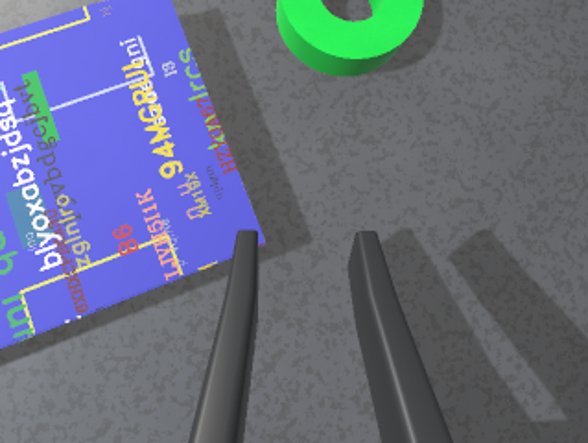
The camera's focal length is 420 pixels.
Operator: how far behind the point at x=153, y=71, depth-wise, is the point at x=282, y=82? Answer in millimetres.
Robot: Around 34 mm
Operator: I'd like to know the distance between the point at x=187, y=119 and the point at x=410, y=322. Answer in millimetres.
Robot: Around 138 mm
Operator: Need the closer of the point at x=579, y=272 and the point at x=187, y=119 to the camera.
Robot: The point at x=187, y=119
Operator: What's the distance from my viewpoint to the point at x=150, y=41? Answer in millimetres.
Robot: Around 174 mm
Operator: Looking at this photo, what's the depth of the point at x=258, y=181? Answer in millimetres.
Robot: Around 201 mm
